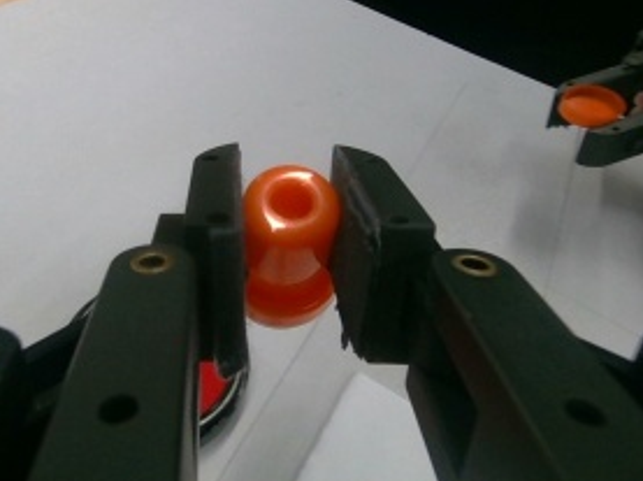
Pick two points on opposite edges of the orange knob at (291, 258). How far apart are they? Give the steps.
Real size ~ 3.2 cm
Endpoints: (291, 166), (291, 324)
Apparent size = 324 - 166 = 158 px
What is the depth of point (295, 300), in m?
0.100
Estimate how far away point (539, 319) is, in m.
0.061
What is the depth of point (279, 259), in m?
0.094
